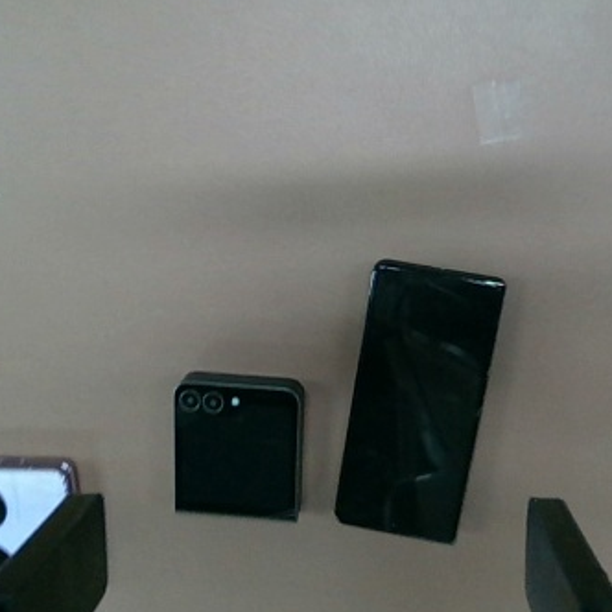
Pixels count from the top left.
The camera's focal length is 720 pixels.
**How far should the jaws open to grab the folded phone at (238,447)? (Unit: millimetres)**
72 mm

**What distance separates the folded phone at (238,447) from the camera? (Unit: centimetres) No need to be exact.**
40 cm

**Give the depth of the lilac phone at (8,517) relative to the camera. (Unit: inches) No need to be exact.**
17 in

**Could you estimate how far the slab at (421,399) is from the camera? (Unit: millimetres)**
391 mm

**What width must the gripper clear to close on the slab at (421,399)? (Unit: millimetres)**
70 mm

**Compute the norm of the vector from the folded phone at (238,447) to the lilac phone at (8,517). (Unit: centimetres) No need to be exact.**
15 cm

